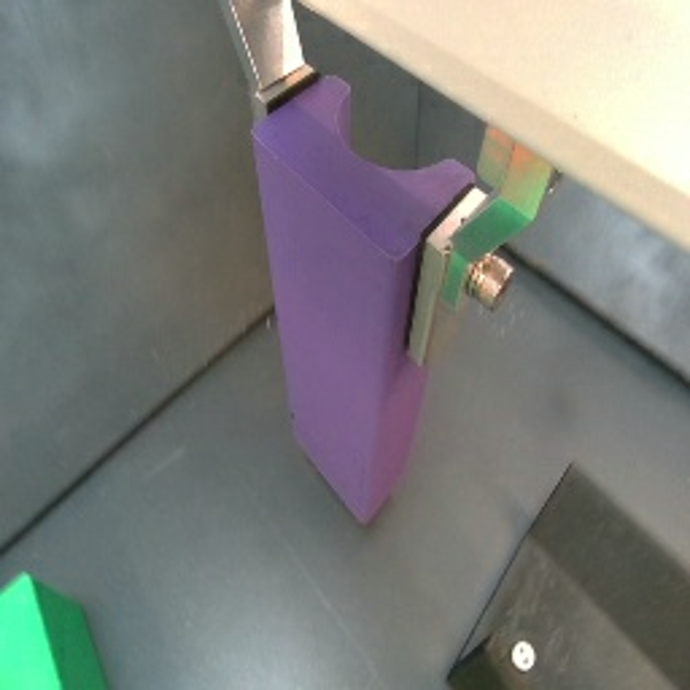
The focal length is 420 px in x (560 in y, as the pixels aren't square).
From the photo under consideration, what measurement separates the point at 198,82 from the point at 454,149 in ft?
0.710

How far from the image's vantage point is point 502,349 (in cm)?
31.1

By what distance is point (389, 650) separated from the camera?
0.222m

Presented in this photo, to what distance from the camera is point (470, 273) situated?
10.7cm

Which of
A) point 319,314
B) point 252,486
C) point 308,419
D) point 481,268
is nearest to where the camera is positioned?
point 481,268

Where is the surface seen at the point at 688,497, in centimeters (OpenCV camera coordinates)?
(21.7, 7.1, 25.8)

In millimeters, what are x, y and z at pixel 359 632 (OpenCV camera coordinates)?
(12, 116, 226)

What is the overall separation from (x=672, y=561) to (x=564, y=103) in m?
0.223

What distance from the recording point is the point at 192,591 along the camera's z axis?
0.773ft

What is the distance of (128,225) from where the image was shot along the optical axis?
0.881 feet

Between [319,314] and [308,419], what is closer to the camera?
[319,314]

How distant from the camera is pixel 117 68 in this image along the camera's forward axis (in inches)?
10.33

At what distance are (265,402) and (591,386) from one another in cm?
23.0

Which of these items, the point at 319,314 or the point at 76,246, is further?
the point at 76,246

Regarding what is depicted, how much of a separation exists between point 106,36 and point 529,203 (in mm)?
278

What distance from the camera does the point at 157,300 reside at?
0.279m

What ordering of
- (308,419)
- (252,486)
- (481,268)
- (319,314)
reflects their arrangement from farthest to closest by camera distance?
(252,486) → (308,419) → (319,314) → (481,268)

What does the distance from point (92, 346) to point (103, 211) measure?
0.209 feet

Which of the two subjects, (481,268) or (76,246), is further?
(76,246)

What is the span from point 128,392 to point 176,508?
6.6 cm

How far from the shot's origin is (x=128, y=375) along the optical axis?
27.2 cm

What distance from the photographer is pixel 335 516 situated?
0.837ft

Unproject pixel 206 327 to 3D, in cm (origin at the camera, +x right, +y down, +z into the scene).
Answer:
(-9.2, -0.9, 29.6)
